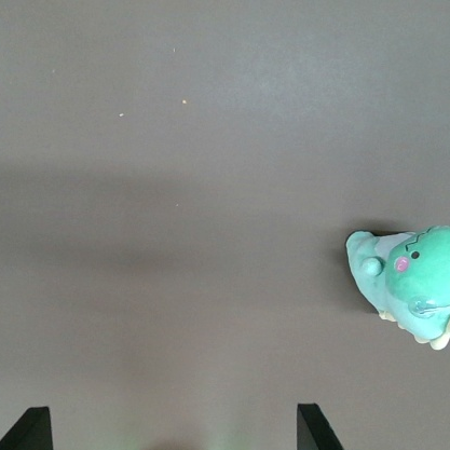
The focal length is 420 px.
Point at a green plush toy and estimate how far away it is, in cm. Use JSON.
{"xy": [426, 280], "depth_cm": 42.6}
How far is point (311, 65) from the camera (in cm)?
51.6
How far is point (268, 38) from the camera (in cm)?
50.8
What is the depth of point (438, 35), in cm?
50.2
